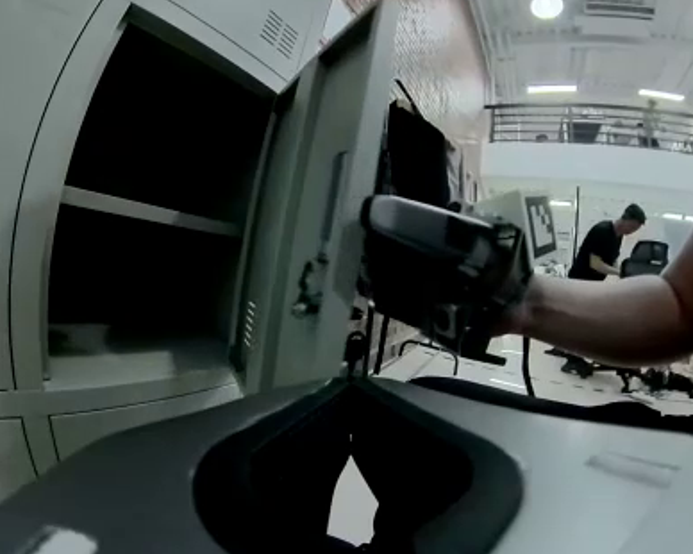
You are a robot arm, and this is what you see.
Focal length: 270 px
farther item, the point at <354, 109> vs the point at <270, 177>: the point at <270, 177>
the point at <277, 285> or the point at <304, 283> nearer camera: the point at <304, 283>
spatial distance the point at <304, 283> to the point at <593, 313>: 25 cm
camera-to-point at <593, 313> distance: 19 cm
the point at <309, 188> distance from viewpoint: 21 cm
